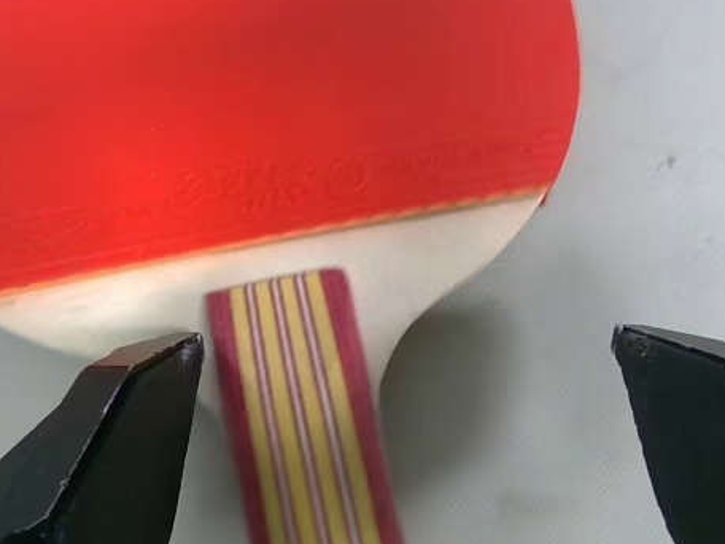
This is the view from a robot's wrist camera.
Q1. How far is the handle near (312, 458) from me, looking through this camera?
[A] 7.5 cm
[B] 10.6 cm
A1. [B] 10.6 cm

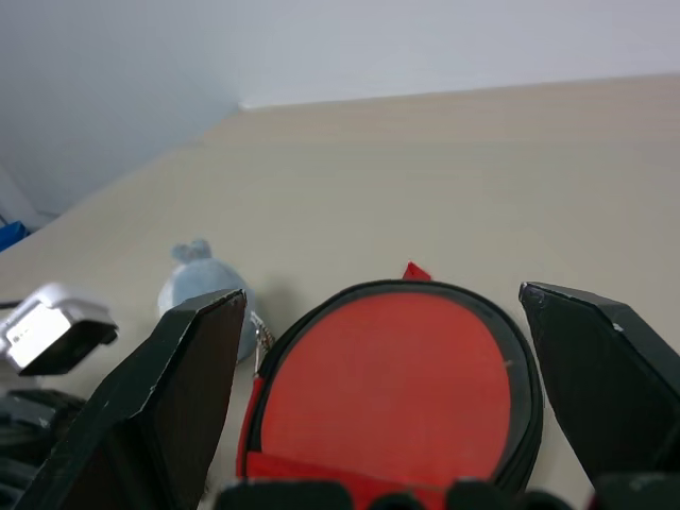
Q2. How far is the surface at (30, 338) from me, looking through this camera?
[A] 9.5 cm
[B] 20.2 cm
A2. [B] 20.2 cm

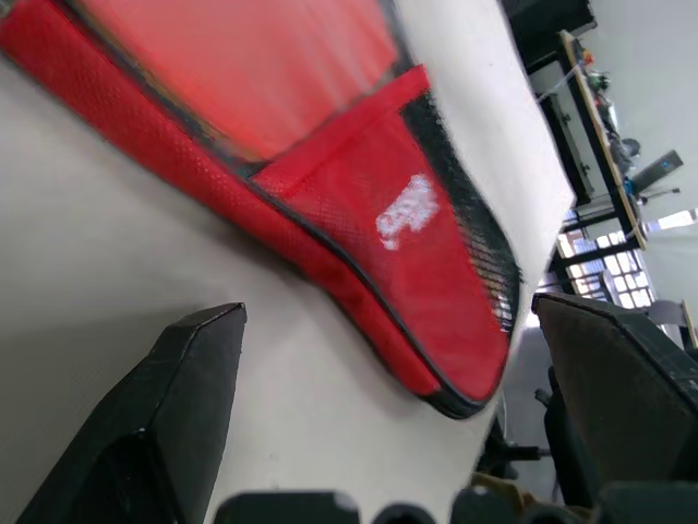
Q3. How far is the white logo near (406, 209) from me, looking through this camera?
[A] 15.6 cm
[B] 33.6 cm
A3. [A] 15.6 cm

